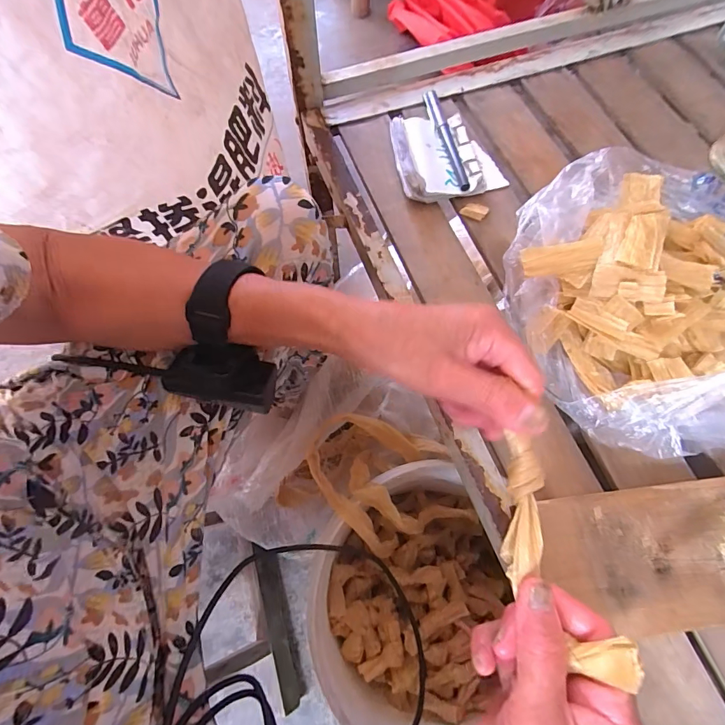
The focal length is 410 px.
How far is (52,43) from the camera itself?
229mm

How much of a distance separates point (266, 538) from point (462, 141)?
0.55 m

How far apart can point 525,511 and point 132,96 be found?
0.35m

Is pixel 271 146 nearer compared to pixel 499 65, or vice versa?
pixel 271 146

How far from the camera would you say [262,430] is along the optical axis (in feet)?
1.83

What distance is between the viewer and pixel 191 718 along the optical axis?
0.27 m

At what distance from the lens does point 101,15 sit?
0.792 feet

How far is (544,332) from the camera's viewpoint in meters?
0.33

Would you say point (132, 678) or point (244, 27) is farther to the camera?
point (244, 27)

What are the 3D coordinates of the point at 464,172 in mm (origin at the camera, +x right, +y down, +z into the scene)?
(102, -190, 406)

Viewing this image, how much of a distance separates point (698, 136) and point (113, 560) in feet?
2.20

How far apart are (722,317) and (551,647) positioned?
11.25 inches

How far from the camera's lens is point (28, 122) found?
252mm

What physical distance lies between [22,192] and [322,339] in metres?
0.25

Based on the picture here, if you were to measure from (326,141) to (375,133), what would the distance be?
0.05 meters

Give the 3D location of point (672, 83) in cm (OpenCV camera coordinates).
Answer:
(36.1, -32.5, 47.3)

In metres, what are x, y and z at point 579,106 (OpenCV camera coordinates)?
(0.243, -0.286, 0.455)

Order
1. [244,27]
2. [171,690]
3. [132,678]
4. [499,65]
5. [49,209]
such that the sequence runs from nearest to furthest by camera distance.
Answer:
[132,678] → [171,690] → [49,209] → [244,27] → [499,65]

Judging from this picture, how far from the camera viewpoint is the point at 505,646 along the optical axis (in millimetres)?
202

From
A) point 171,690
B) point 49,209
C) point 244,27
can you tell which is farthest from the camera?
point 244,27

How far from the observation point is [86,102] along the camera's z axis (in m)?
0.26

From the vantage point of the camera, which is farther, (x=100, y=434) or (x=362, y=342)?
(x=100, y=434)

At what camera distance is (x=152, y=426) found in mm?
293
